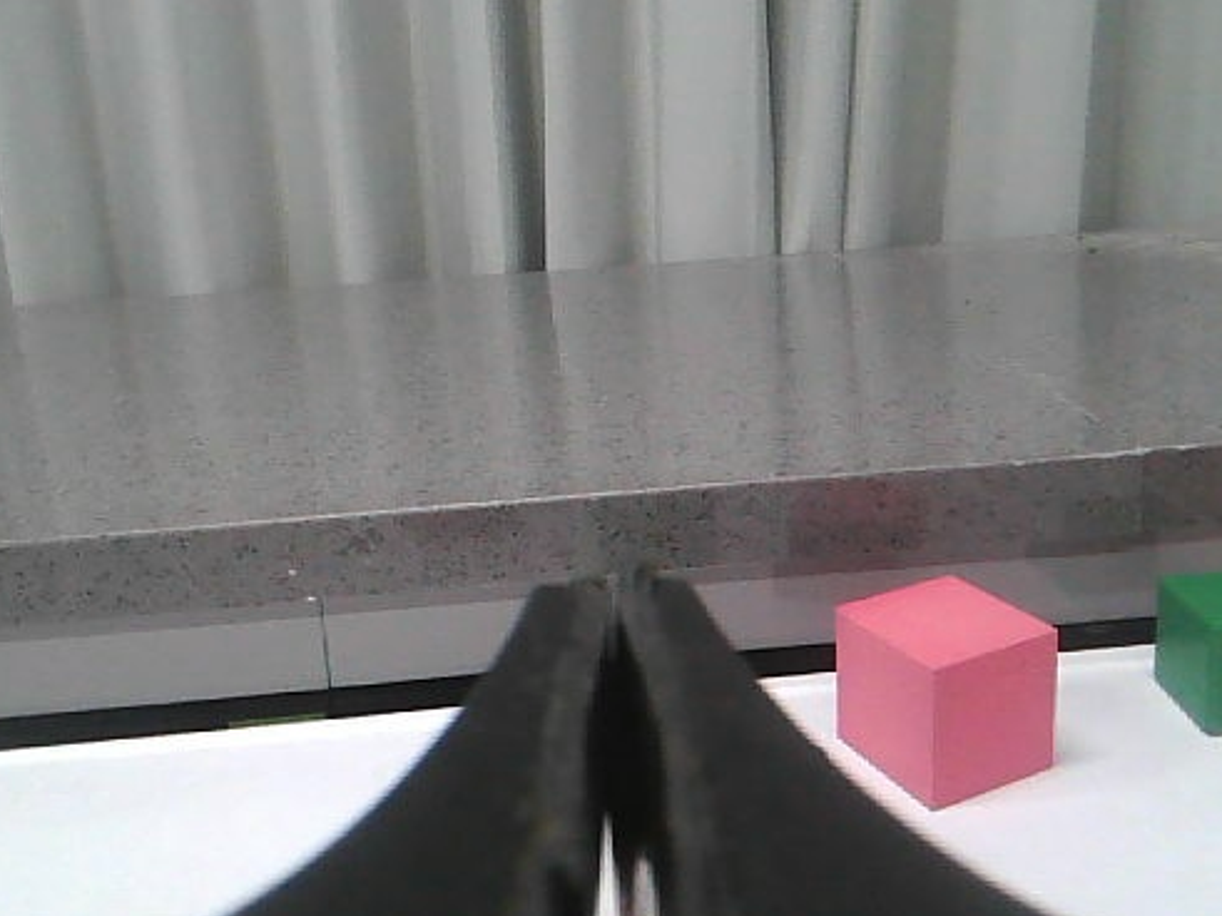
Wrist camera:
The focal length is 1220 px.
| breadth of the pink cube | 8.4 cm |
| the pink cube camera range | 44.8 cm |
